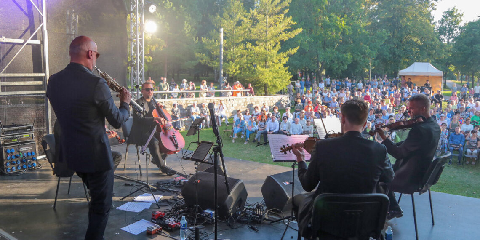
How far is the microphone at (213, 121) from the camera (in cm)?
366.4
